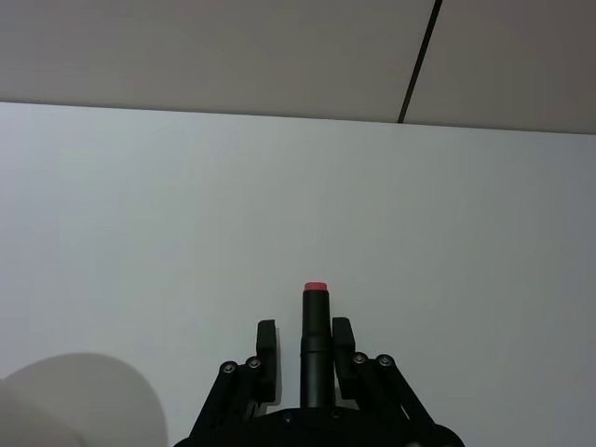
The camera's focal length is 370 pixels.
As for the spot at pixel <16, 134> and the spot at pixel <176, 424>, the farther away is the spot at pixel <16, 134>.
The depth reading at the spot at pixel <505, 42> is 29 centimeters.
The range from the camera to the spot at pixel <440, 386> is 21 centimeters.
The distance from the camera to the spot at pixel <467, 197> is 30 centimeters.
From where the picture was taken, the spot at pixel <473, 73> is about 31 centimeters away.
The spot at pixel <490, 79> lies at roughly 31 centimeters from the camera.
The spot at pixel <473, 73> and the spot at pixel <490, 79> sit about 2 centimeters from each other.
